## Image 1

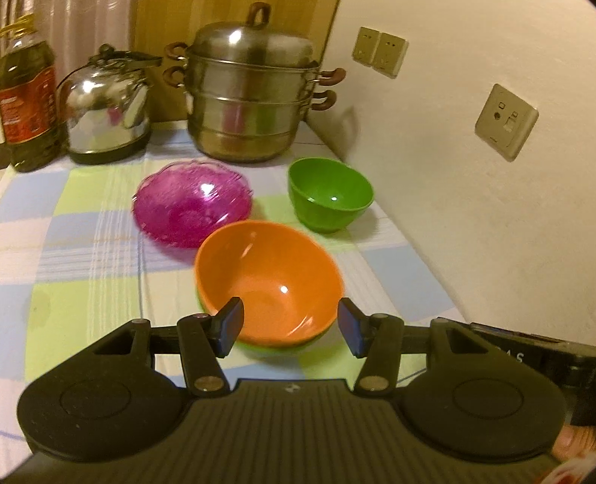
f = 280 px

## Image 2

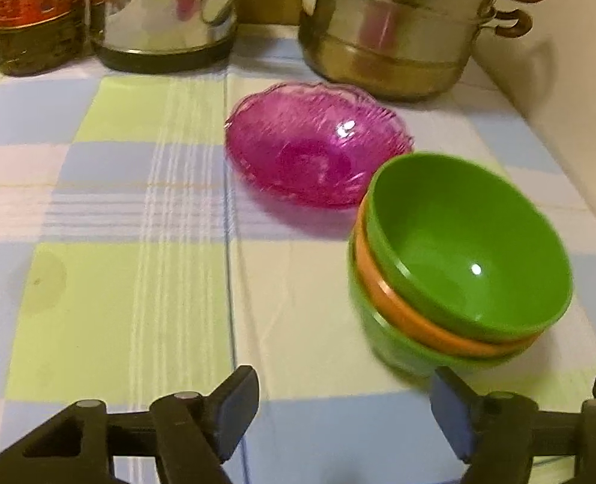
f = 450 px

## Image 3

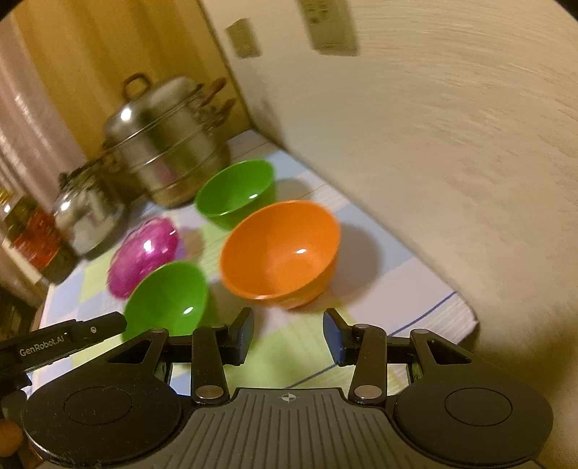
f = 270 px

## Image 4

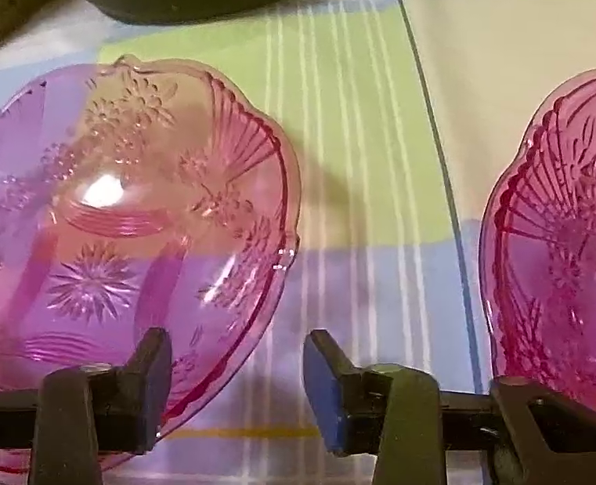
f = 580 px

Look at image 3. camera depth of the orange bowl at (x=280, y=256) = 15.1 inches
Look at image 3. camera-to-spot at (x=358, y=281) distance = 13.4 inches
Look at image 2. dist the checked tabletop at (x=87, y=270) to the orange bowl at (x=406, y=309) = 10.3 inches
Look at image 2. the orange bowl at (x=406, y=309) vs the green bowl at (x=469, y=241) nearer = the orange bowl
